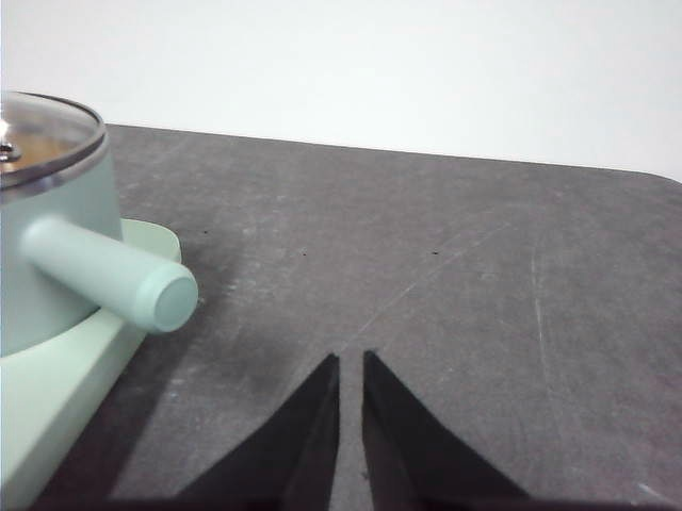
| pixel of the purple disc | purple disc not found |
